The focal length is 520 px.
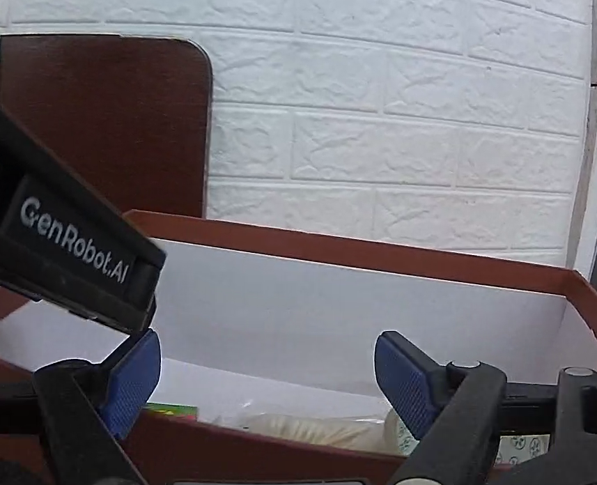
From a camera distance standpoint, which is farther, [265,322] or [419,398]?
[265,322]

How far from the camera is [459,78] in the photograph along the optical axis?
1.920 ft

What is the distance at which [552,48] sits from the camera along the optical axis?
59.9 centimetres

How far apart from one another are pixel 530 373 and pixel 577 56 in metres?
0.495

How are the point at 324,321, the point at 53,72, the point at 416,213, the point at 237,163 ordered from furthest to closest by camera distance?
the point at 416,213
the point at 237,163
the point at 53,72
the point at 324,321

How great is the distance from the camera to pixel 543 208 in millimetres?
661

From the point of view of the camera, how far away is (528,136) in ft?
2.054

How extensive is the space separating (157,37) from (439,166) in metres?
0.363

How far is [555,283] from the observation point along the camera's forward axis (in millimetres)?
323

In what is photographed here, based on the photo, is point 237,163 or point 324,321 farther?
point 237,163

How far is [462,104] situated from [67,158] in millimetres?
464

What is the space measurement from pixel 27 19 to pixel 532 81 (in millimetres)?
623

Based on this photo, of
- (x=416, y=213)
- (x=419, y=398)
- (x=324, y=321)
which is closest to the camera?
(x=419, y=398)

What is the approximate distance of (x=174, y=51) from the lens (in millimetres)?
498

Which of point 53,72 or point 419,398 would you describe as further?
point 53,72

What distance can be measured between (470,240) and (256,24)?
1.250 ft

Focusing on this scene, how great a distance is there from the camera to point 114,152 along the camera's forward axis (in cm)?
50.8

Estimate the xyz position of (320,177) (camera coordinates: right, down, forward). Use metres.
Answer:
(0.025, -0.074, 0.585)

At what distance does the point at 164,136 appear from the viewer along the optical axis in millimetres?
516

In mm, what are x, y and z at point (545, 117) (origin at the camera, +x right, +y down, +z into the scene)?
(335, -164, 624)

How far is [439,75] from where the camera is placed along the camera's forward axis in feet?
1.901

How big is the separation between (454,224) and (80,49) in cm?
49.0

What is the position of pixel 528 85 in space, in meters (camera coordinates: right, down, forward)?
(0.305, -0.202, 0.606)
